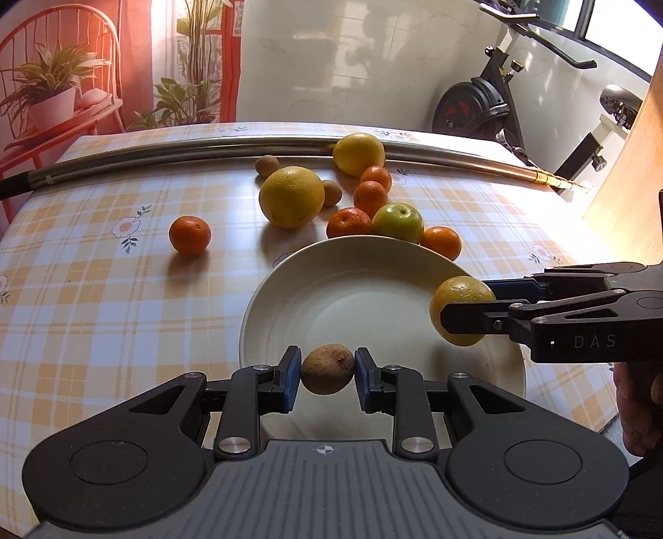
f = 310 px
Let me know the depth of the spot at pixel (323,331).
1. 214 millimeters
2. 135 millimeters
1. 214 millimeters
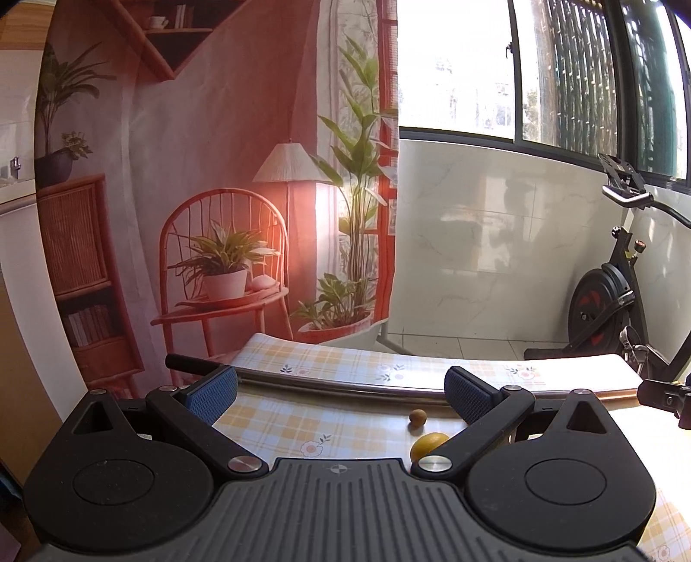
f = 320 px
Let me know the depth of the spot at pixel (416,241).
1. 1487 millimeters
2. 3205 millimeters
1. 1487 millimeters
